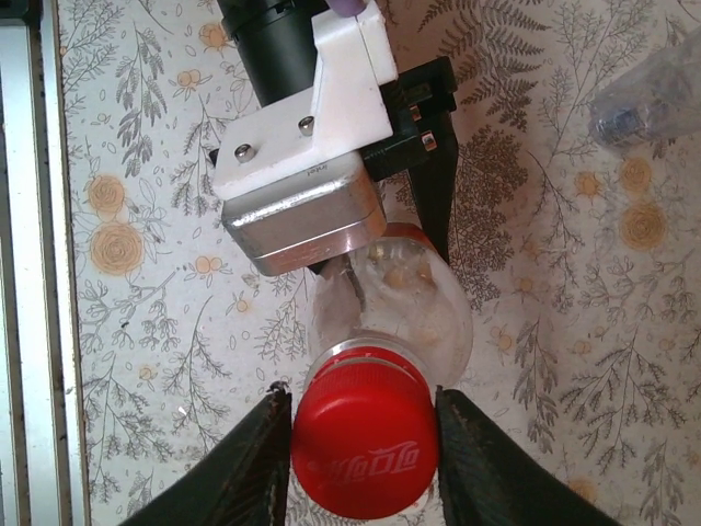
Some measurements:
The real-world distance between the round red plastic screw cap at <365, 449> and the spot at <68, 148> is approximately 336 mm.
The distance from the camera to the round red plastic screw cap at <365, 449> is 86 mm.
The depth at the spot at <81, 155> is 314 mm.
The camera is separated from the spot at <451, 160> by 174 mm.
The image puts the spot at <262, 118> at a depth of 132 mm.
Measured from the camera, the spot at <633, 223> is 333 mm away.
